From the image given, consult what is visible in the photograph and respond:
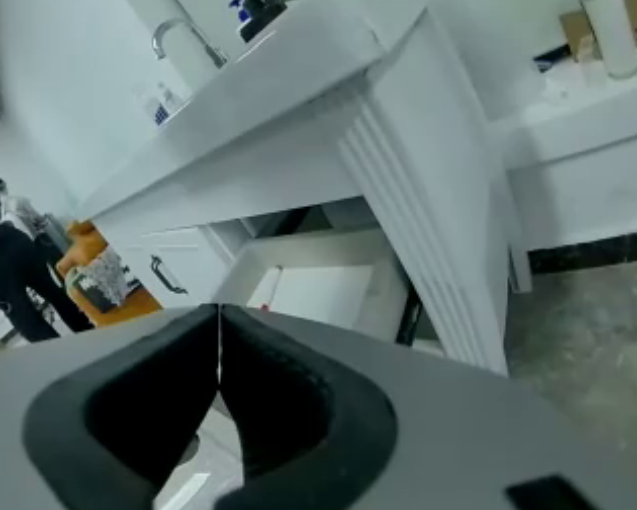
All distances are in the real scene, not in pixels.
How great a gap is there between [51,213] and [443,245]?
14.759ft

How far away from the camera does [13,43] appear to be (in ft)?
3.56

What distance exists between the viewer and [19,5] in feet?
2.53

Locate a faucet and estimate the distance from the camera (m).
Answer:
(215, 55), 0.613 m

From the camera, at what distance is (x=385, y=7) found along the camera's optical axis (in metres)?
0.13

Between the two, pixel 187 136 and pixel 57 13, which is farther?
pixel 57 13

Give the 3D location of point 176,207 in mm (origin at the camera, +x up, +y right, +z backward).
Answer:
(64, -210, -424)

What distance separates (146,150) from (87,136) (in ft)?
5.89

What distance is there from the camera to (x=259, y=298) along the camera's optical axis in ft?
1.52

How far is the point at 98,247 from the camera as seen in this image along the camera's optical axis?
6.037 feet

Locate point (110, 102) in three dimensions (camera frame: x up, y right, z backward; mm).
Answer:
(676, -955, -1069)

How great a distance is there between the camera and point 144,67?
2.689ft

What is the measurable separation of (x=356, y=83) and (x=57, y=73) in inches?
76.81

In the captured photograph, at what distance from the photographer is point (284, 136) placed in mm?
238

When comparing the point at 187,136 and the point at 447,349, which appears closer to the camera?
the point at 187,136

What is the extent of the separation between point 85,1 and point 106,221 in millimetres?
907

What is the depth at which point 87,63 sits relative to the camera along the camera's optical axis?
0.93 m

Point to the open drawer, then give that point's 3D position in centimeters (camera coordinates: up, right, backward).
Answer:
(324,290), at (-4.5, 0.8, -41.2)
